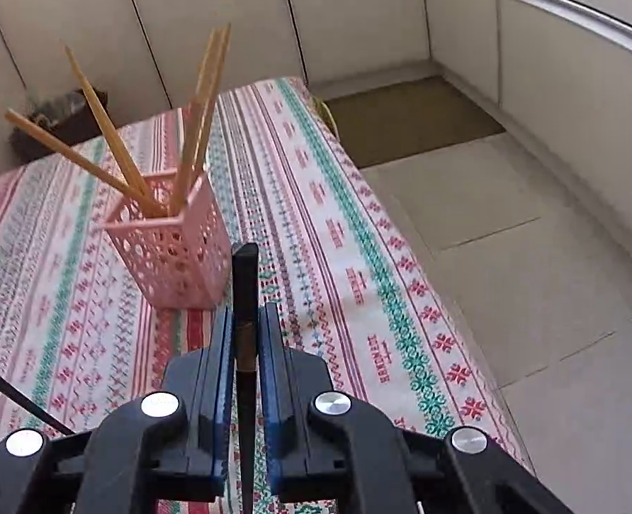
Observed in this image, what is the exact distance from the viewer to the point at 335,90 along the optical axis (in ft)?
4.17

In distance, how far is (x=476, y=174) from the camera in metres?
0.94

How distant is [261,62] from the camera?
1.15 meters

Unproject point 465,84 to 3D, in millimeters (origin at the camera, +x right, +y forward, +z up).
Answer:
(452, 1149, 482)

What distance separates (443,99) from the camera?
1.21 metres

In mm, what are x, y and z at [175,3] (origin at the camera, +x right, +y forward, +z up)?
(-355, 971, 669)

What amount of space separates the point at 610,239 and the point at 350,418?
0.89 m

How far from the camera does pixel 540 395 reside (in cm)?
57.1

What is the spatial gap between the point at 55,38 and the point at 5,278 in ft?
2.85

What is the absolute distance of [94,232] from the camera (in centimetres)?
48.0

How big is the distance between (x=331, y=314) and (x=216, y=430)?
27.8 cm

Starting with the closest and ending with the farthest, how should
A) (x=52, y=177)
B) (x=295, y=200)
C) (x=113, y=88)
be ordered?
1. (x=295, y=200)
2. (x=52, y=177)
3. (x=113, y=88)

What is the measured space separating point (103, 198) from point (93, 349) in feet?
0.82

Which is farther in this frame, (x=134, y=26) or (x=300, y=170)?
(x=134, y=26)

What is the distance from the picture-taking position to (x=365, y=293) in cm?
35.2

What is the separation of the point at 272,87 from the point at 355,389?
531 mm

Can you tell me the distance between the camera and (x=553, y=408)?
55.2 cm

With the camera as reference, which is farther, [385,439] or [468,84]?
[468,84]

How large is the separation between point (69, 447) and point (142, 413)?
0.02m

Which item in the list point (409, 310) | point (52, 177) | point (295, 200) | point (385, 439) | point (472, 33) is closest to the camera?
point (385, 439)

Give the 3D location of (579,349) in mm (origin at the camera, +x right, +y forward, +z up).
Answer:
(431, 604, -158)

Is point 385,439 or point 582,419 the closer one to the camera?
point 385,439

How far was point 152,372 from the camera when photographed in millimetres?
332
